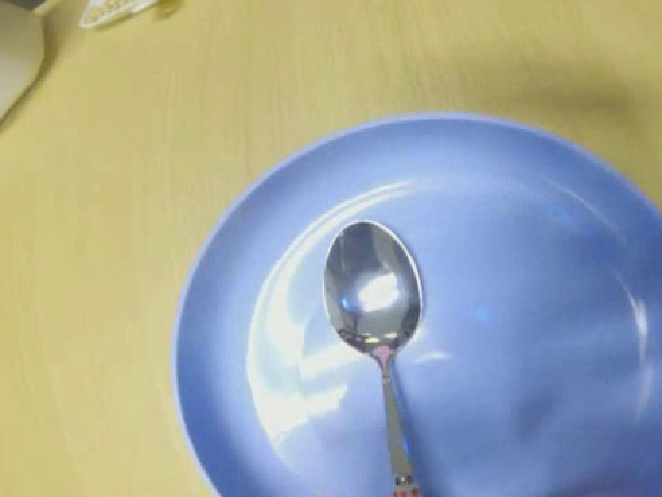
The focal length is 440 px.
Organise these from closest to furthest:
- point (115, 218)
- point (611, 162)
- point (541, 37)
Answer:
1. point (611, 162)
2. point (541, 37)
3. point (115, 218)

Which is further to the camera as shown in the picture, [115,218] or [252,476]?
[115,218]

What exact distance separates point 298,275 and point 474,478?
11.7cm

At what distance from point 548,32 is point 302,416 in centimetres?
24.2

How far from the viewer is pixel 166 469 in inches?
7.33

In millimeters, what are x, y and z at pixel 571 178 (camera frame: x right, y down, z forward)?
(84, -34, 143)

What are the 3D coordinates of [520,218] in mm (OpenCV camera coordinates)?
(70, -15, 158)

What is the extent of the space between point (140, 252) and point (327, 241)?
0.103 m

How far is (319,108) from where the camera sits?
0.665 feet

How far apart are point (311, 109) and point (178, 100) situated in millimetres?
84

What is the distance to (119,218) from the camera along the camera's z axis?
220 millimetres

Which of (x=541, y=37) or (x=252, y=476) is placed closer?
(x=252, y=476)

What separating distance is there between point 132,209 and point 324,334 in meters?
0.132

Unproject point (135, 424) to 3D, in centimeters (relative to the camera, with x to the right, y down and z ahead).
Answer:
(-10.6, 9.3, 19.5)

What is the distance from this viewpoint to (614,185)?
13.1 cm

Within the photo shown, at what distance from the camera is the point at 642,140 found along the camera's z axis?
6.39 inches

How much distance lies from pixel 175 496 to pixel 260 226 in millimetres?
157

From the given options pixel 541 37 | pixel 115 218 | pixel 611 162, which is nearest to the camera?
pixel 611 162

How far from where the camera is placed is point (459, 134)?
15.2 centimetres

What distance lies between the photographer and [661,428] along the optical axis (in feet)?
0.381

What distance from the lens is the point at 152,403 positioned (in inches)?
7.64

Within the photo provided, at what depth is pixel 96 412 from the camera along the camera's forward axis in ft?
0.667

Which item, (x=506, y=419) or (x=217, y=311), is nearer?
(x=506, y=419)
